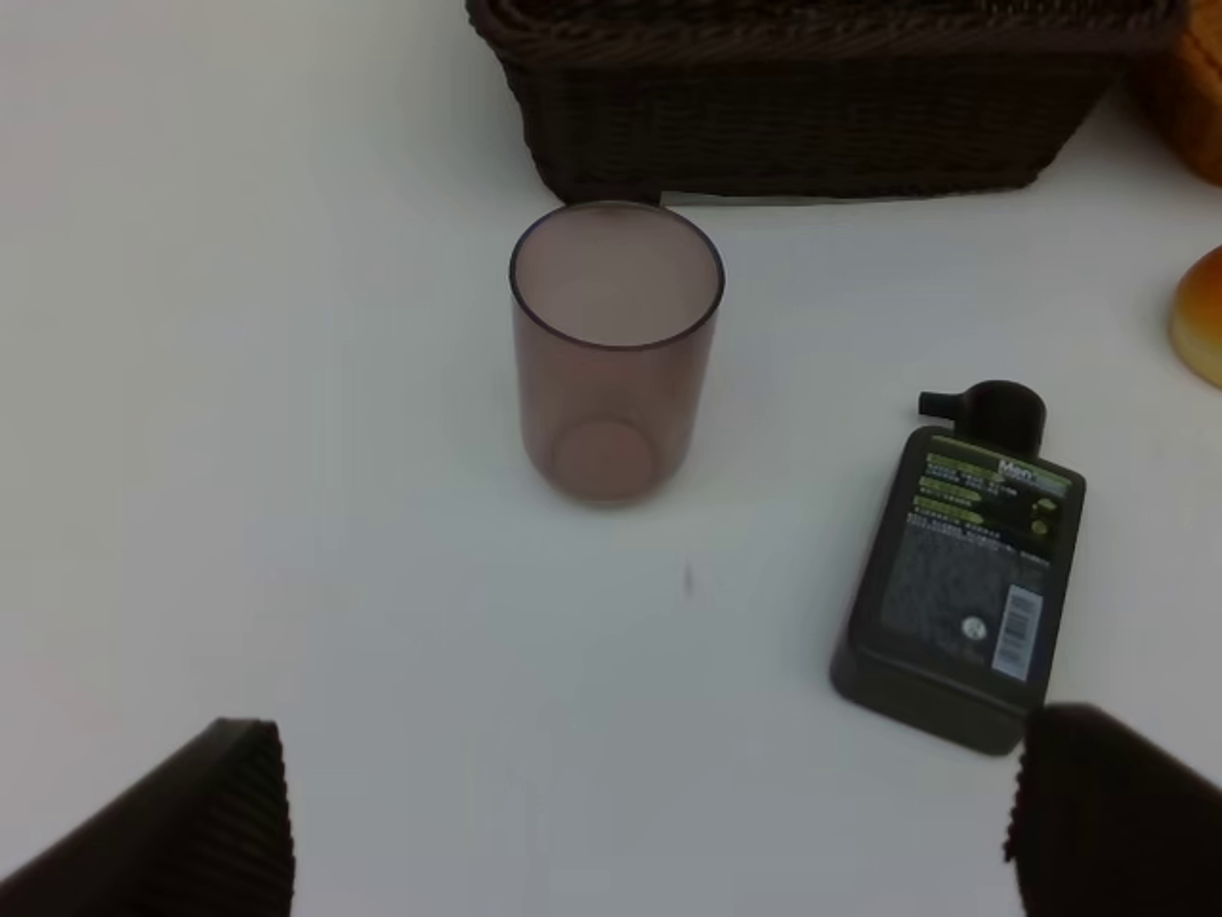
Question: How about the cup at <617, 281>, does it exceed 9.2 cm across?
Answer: no

